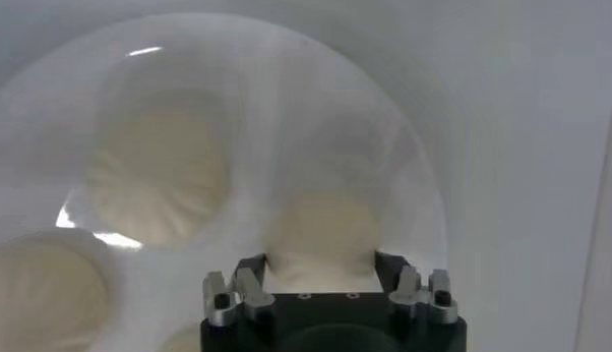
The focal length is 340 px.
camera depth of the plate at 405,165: 240mm.
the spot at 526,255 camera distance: 284mm.
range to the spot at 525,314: 288mm.
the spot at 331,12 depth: 237mm.
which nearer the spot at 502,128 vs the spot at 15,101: The spot at 15,101.
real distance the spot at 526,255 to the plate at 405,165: 148mm.
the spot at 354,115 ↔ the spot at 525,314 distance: 235mm.
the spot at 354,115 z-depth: 233mm.
